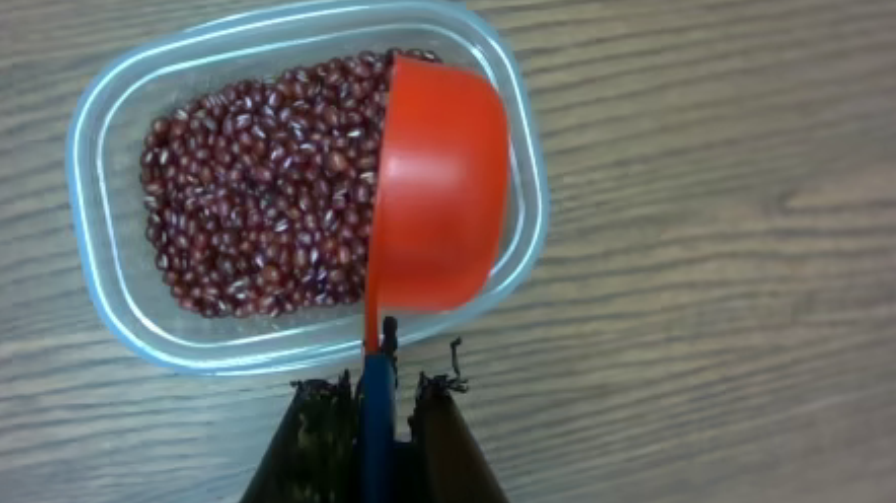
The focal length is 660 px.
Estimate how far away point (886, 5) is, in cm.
32.6
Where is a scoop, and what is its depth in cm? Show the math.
Position in the image: (444, 153)
Endpoints: (376, 202), (501, 216)
Size in the image = sqrt((501 - 376)**2 + (216 - 202)**2) = 126 px
True size ~ 2.5 cm
Distance = focal length * true size / size in the image = 660 * 2.5 / 126 = 13.1 cm
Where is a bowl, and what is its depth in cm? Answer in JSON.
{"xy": [250, 45], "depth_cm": 23.1}
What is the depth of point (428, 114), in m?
0.13
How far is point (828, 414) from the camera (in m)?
0.30
